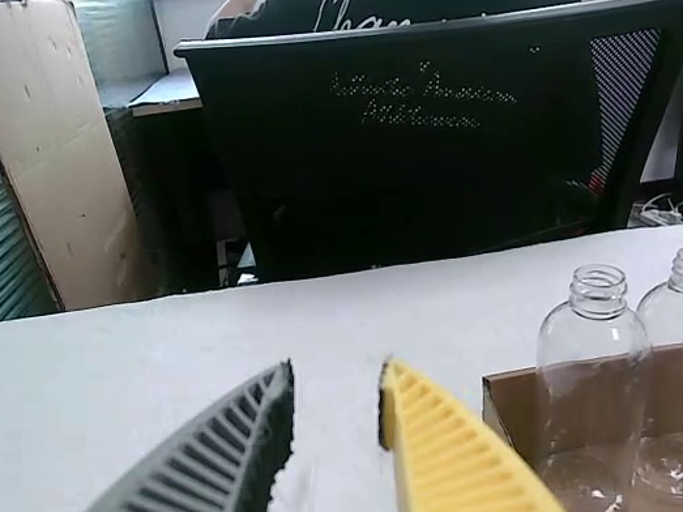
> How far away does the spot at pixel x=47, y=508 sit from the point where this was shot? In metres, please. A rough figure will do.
Roughly 0.30 metres
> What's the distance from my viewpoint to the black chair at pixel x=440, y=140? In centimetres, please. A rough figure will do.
Roughly 57 centimetres
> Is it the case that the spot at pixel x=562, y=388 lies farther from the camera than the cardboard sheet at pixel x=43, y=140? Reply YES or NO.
NO
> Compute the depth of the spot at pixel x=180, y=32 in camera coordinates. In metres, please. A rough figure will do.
Roughly 1.91 metres
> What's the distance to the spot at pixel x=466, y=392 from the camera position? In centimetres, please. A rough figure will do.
Roughly 34 centimetres
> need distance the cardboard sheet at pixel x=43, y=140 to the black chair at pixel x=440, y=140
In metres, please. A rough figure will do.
Roughly 0.80 metres
